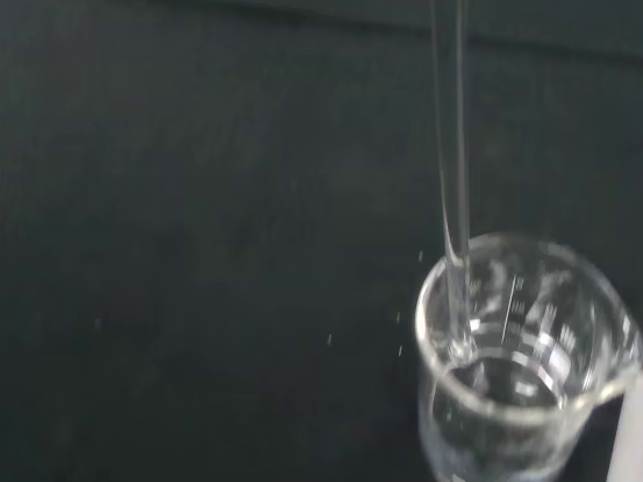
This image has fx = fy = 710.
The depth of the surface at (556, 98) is 42.4 centimeters.
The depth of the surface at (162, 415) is 33.0 centimeters.
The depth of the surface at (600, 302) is 25.0 centimeters.
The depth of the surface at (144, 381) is 34.0 centimeters.
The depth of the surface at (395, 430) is 31.8 centimeters.
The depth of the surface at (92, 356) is 35.0 centimeters.
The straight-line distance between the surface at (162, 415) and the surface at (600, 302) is 19.8 centimeters.
